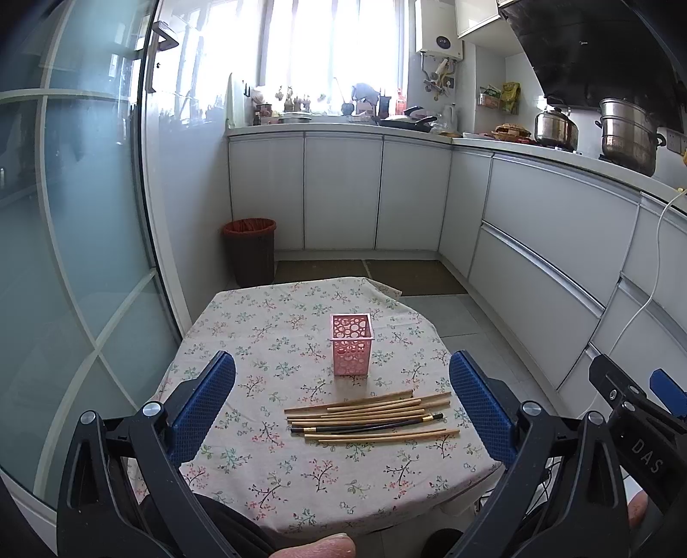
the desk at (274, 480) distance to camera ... 29.2 centimeters.
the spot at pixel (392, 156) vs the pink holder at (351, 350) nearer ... The pink holder at (351, 350).
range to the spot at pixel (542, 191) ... 66.3 centimeters.
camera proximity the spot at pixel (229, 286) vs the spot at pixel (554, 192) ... The spot at pixel (554, 192).
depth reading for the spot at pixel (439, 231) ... 148.3 centimeters.
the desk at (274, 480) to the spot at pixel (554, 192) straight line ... 101.1 centimeters.
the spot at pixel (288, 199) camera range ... 131.1 centimeters.
